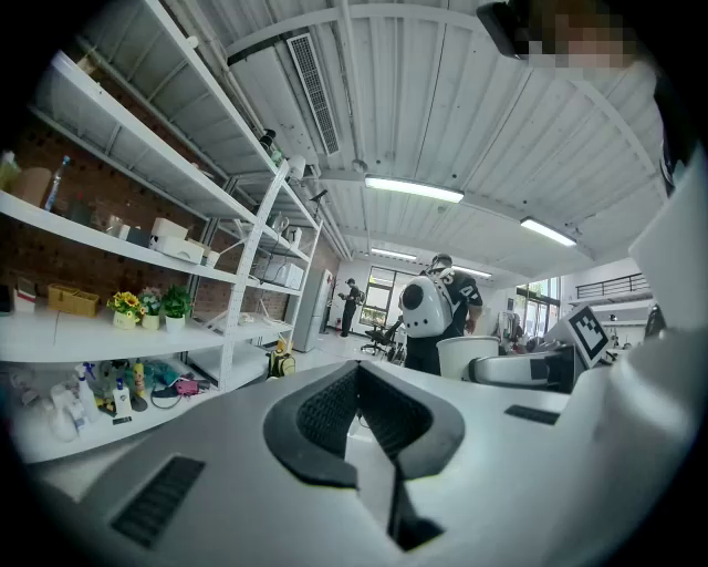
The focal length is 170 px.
### If you stretched a string from the spot at pixel column 333, row 200 straight to the spot at pixel column 293, row 246, how long would it be? (Unit: metres)
1.94

### i need the depth for the spot at pixel column 397, row 276
(Unit: metres)
5.19

### distance from the spot at pixel column 392, row 321 to the spot at pixel column 397, row 276? (Unit: metres)
1.43

### Which is farther away in this picture, the spot at pixel column 293, row 246 or the spot at pixel column 262, row 247?
spot at pixel column 262, row 247

### What's the camera's distance to the spot at pixel column 333, row 200? (Unit: metres)
3.07

### Estimate depth: the spot at pixel column 392, row 321. (Unit: metres)
4.97

